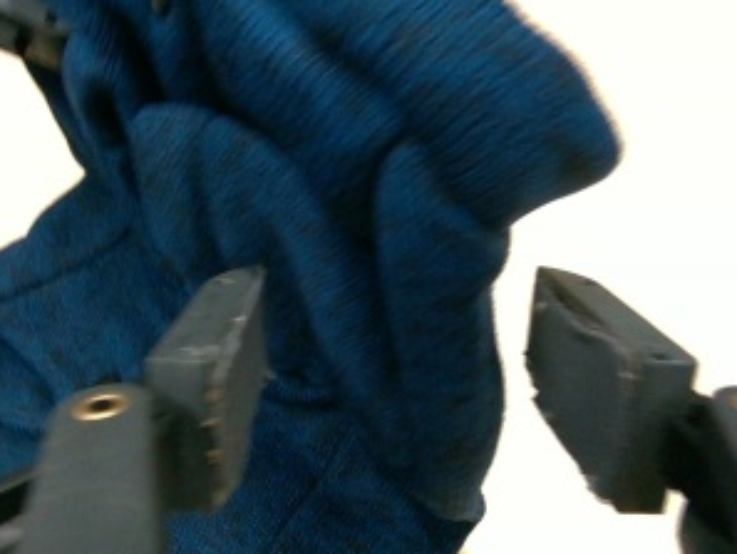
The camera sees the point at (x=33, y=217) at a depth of 0.246 m.
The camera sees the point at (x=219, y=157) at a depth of 0.124 m.
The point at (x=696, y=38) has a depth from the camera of 0.323 m.
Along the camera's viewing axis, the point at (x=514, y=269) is 0.226 m out.
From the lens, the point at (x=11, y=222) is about 0.244 m away.
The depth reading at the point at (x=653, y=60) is 0.310 m.
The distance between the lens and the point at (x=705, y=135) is 0.273 m.
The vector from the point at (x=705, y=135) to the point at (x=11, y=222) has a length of 0.339 m.
